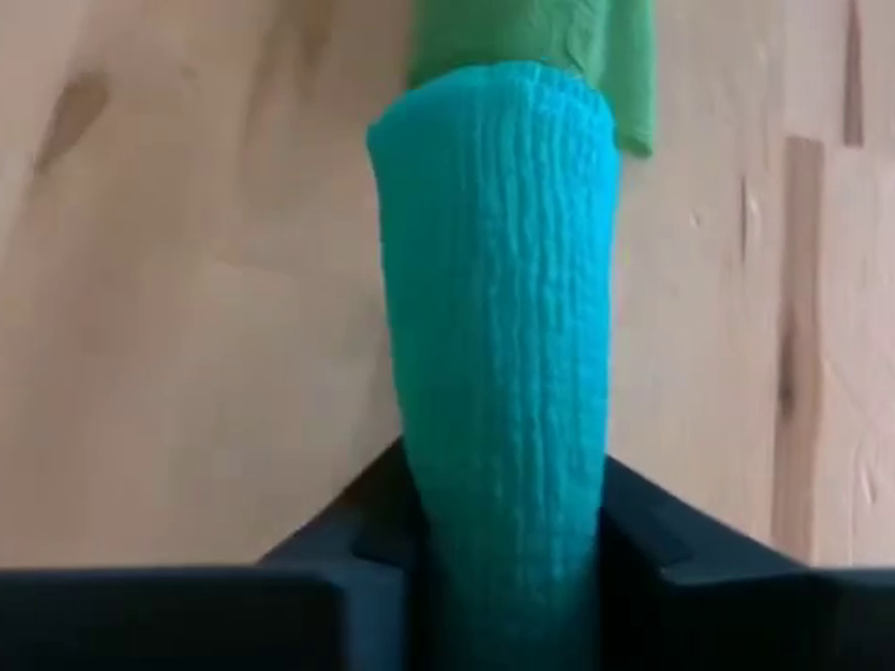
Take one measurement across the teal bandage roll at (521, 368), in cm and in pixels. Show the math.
True span ≈ 2.6 cm
Edge pixels: (395, 383), (608, 359)
Apparent span = √((608 − 395)² + (383 − 359)²) = 214 px
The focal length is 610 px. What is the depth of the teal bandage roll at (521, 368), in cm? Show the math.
Depth = focal length × true span / apparent span = 610 × 2.6 / 214 = 7.4 cm
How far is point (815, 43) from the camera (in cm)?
15.6
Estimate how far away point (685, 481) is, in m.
0.128
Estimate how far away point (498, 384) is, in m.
0.068
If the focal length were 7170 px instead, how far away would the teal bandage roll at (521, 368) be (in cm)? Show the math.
Depth = focal length × true span / apparent span = 7170 × 2.6 / 214 = 87.1 cm
